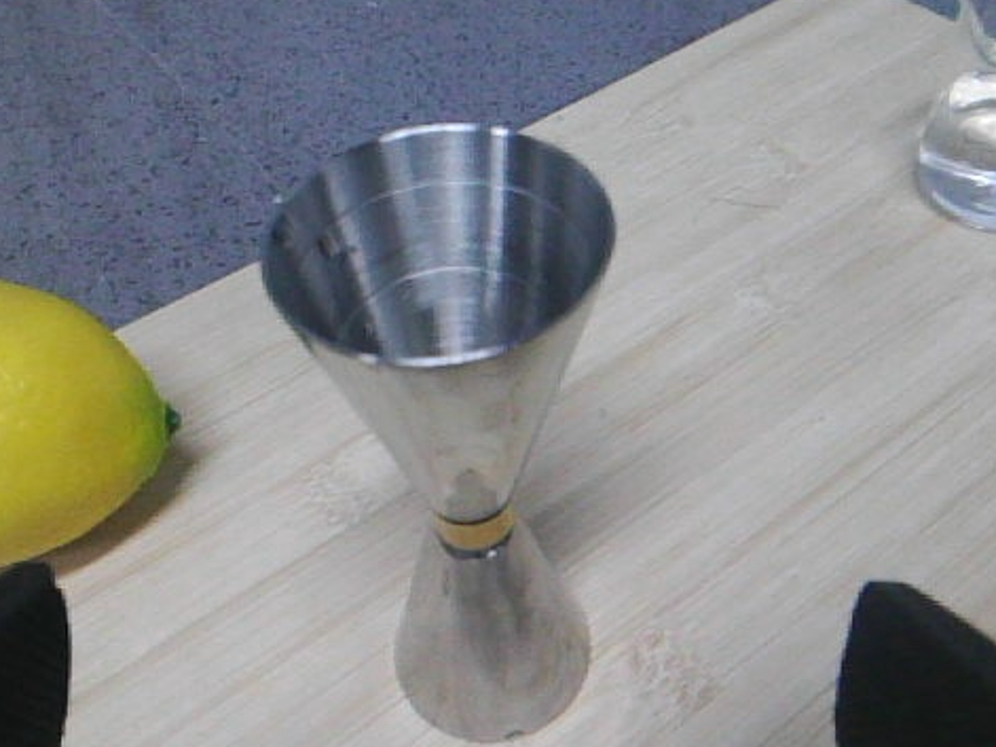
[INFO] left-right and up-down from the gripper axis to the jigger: 1 mm to the left, 26 mm up
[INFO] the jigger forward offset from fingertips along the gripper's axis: 18 mm
